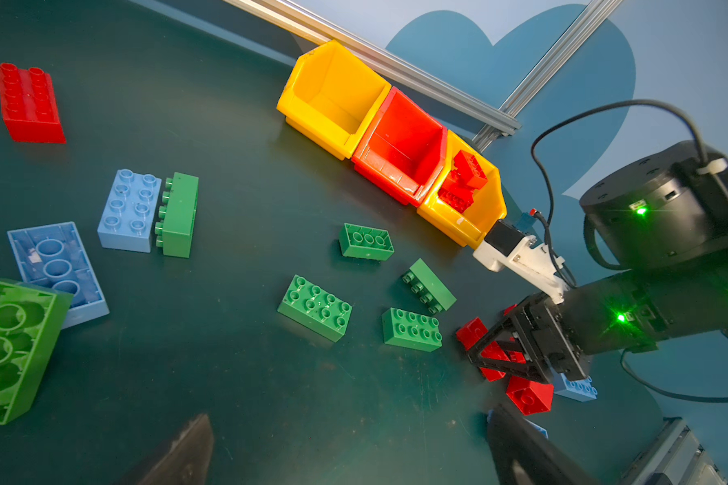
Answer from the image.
Is the list [the green brick near (310, 305), the green lego near (180, 192)] already sorted by image x from smallest to largest, with x growing rightward? -> no
Suppose the picture is rotated 180 degrees. Which side of the gripper would the green lego near (180, 192) then be on, left or right? -> right
In top-left-origin pixel coordinates, is the y of the green lego near (180, 192) minus the y of the green brick near (310, 305) positive or negative? -> negative
Trimming the picture strip by strip from its top, does the green lego near (180, 192) survive longer than the green brick near (310, 305)? -> no
A curtain drawn across the picture starting from the left side would cover which first, the blue brick near (128, 214) or the green brick near (310, 305)? -> the blue brick
